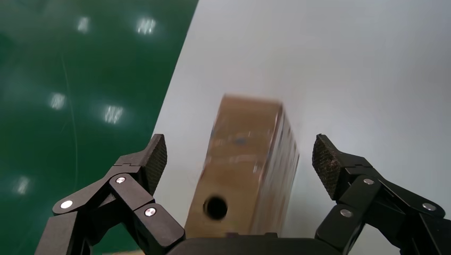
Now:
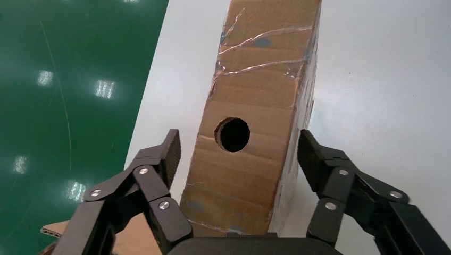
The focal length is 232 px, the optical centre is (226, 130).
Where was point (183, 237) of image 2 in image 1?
on the gripper
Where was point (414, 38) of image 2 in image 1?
[380, 110]
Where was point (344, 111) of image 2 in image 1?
hidden
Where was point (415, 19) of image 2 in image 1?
[381, 95]
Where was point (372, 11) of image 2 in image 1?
[346, 85]
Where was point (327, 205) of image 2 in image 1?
on the gripper
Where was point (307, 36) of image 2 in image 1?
[270, 139]
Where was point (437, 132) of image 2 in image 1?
hidden
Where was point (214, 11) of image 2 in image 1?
[215, 74]
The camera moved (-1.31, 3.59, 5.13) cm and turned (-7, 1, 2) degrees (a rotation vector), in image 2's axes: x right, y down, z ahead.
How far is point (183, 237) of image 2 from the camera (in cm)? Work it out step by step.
Same point in image 1: it moves with the camera, so can't triangulate
Estimated depth ≈ 7.7 cm
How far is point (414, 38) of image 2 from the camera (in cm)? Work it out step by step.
Same point in image 1: (380, 110)
Lens distortion: small
With the camera's turn undone = (380, 110) rotated by (7, -1, -2) degrees = (376, 76)
Disparity in x = 376 - 414 = -38 px
Pixels from centre = 376 - 226 = 150 px
Depth = (focal length * move right - pixels from centre * move ahead) / disparity = (232 * (-1.31) - 150 * 5.13) / (-38) = (-303.92 - 769.5) / (-38) = -1073.42 / (-38) = 28.2 cm
